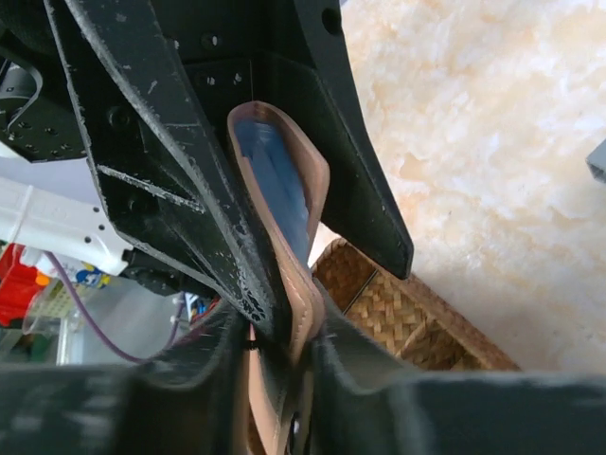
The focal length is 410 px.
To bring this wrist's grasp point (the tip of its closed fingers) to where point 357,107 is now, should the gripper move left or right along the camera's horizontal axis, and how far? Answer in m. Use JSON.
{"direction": "right", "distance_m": 0.025}

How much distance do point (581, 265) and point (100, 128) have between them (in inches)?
12.29

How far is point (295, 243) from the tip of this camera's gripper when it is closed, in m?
0.044

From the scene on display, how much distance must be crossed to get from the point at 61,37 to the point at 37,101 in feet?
0.399

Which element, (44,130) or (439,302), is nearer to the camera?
(44,130)

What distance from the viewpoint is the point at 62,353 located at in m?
0.884

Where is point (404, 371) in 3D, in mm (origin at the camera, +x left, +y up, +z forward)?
(-16, -23, 66)

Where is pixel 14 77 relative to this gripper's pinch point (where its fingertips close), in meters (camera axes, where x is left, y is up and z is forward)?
(0.147, 0.102, 0.065)

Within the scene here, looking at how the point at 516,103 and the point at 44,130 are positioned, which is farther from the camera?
the point at 516,103

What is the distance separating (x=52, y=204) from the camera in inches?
16.49

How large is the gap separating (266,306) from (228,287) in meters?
0.016

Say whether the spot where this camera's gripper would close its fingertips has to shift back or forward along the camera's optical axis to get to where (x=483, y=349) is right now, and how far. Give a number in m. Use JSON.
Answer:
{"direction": "forward", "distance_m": 0.113}

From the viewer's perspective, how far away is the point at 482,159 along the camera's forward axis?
0.370 metres

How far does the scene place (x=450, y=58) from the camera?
1.428 ft

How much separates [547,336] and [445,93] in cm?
25.3

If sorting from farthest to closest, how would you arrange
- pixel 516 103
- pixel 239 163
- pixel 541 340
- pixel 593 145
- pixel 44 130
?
1. pixel 516 103
2. pixel 593 145
3. pixel 541 340
4. pixel 44 130
5. pixel 239 163

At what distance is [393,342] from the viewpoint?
14.34 inches

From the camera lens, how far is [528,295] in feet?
1.003

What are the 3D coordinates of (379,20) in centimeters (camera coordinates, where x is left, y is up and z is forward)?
(-9.9, 27.1, 53.7)

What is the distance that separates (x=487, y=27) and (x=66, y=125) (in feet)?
1.312

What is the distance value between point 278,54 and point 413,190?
299 millimetres

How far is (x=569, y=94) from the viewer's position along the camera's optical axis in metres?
0.337

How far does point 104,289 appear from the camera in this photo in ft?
2.767

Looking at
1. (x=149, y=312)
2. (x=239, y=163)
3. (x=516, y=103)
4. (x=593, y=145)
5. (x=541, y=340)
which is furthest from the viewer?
(x=149, y=312)

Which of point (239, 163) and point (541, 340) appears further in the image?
point (541, 340)

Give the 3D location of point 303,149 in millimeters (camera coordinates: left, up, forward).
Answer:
(0, 24, 128)

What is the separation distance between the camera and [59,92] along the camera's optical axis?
203mm
